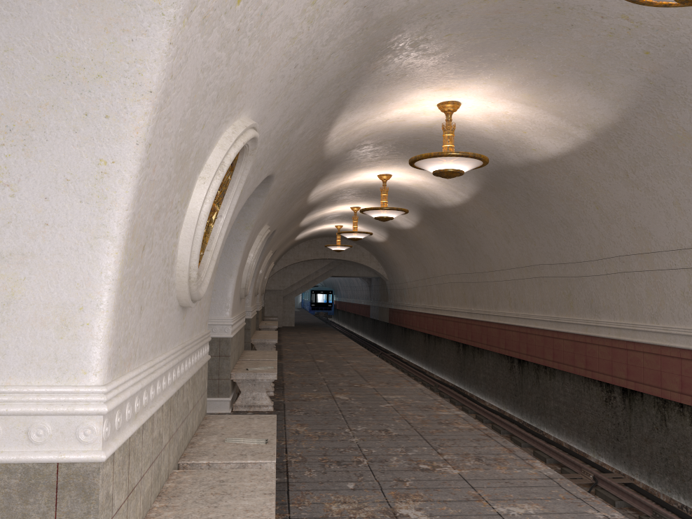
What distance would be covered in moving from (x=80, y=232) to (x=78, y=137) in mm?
327

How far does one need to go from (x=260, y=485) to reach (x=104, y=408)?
151 centimetres

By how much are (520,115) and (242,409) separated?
524 centimetres

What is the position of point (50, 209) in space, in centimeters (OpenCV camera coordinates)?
(-102, -17, 215)

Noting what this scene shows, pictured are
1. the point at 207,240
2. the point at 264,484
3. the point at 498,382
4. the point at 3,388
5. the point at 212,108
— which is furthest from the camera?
the point at 498,382

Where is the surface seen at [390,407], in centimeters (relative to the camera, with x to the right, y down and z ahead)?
(62, 206, 860)

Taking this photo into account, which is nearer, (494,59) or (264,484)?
(264,484)

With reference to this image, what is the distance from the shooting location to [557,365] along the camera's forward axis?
36.3 feet

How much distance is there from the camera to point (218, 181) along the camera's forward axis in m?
3.37

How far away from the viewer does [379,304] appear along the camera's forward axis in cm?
3044

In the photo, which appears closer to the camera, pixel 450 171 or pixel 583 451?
pixel 450 171

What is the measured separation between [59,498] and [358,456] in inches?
164

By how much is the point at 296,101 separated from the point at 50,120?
3008 mm

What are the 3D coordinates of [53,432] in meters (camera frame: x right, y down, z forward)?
(-1.01, 0.60, 2.15)

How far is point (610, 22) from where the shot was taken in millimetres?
5364

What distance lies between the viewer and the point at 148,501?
2988 mm

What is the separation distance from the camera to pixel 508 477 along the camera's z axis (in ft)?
17.7

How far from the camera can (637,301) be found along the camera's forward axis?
861 centimetres

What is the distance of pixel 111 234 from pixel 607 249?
829 centimetres

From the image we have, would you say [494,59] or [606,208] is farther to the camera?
[606,208]

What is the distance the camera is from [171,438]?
3.64 m

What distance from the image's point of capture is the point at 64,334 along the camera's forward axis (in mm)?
2174

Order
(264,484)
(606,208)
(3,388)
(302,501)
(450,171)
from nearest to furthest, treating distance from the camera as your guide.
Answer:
(3,388), (264,484), (302,501), (450,171), (606,208)
